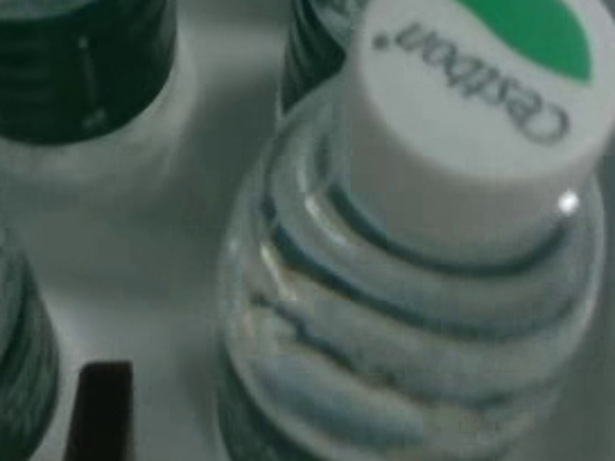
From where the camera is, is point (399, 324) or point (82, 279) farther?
point (82, 279)

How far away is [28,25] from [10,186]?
9.1cm

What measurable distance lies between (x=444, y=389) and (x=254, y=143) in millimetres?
155

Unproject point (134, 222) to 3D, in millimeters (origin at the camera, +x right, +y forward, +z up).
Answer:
(-43, 342, 2)

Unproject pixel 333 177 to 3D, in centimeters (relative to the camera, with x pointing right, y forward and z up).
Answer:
(0.3, 17.9, 0.7)

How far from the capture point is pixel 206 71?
1.170 ft

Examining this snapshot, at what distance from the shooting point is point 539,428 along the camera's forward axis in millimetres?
328

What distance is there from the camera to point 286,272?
19.9cm

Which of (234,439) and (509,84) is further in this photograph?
(234,439)

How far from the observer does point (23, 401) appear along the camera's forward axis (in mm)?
262

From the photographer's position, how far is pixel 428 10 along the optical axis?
15.7cm

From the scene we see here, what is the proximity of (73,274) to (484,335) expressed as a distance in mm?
163

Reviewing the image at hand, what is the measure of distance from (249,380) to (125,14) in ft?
0.287

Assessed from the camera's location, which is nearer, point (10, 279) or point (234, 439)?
point (10, 279)

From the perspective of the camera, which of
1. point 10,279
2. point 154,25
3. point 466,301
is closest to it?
point 466,301

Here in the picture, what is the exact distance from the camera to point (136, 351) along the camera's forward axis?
331 mm

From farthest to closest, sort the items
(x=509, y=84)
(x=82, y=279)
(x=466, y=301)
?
1. (x=82, y=279)
2. (x=466, y=301)
3. (x=509, y=84)

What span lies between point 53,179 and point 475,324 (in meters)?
0.165

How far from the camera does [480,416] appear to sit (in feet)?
0.697

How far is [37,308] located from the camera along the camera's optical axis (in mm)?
258

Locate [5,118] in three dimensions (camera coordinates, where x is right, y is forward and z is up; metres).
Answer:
(-0.067, 0.299, 0.025)

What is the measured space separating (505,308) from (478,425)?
2.9 cm

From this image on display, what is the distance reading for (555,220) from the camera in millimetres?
178
